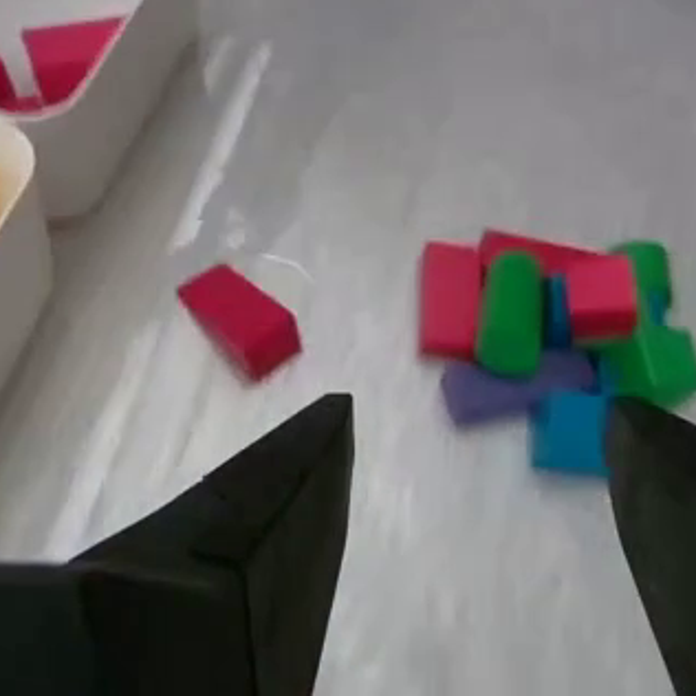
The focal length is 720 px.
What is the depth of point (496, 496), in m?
0.330
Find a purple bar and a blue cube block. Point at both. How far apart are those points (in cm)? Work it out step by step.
Purple bar: at (485, 397), depth ≈ 33.7 cm
Blue cube block: at (569, 417), depth ≈ 32.5 cm
Gap in the image plane ≈ 3.7 cm
Depth gap = 33.7 - 32.5 = 1.2 cm
Distance = √(gap in the image plane² + depth gap²) = √(3.7² + 1.2²) = 3.9 cm
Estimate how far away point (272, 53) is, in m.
0.446
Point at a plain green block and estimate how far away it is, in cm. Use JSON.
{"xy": [509, 313], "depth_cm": 33.4}
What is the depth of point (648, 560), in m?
0.088
